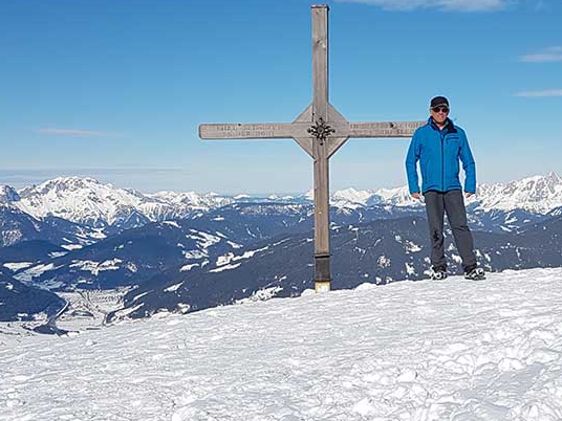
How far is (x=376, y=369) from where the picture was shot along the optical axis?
23.7 feet

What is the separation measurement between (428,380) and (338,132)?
8.13 metres

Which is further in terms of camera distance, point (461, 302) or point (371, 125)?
point (371, 125)

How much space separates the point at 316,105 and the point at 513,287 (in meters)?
5.98

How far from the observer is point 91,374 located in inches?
345

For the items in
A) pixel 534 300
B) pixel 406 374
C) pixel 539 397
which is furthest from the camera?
pixel 534 300

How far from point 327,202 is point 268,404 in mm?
8195

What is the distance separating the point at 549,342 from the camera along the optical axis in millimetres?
6973

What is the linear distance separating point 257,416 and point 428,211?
763 cm

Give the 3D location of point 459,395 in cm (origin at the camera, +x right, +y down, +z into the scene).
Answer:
(185, 191, 611)

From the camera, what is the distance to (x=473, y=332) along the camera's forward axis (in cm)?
799

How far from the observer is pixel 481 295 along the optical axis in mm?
10663

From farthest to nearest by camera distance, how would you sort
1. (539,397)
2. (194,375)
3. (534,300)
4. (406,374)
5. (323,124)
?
(323,124), (534,300), (194,375), (406,374), (539,397)

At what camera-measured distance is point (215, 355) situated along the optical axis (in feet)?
30.0

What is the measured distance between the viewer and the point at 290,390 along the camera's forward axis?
277 inches

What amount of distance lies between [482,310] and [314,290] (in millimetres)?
5414

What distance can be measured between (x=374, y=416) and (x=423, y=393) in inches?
26.0

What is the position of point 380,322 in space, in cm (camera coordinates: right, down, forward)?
(164, 184, 986)

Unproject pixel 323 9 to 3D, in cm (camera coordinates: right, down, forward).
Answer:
(98, -455, 1369)

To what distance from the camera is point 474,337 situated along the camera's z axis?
25.2ft

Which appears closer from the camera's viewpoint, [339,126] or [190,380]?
[190,380]

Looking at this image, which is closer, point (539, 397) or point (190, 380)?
point (539, 397)

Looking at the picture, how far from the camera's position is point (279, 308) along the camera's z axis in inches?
489
